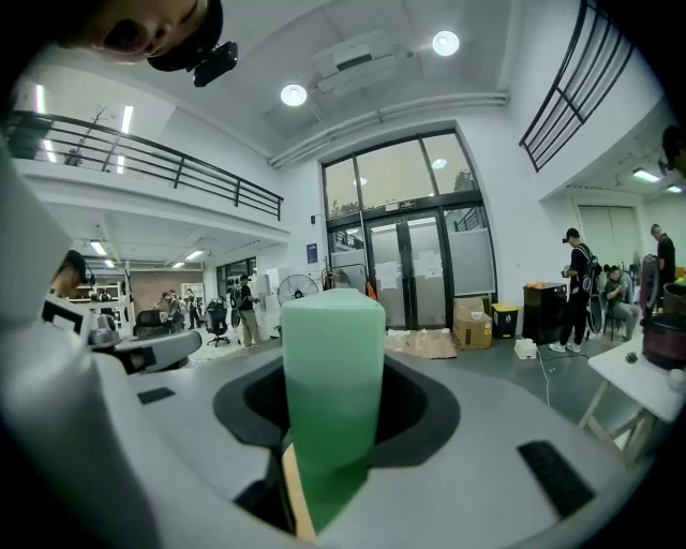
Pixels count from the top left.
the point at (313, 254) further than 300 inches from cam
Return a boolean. false
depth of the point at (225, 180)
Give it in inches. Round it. 99 inches
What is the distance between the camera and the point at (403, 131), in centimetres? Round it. 275 centimetres
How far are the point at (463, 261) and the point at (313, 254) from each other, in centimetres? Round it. 305 centimetres
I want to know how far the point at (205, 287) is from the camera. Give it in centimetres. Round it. 589 centimetres
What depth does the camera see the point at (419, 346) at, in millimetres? 2241 millimetres
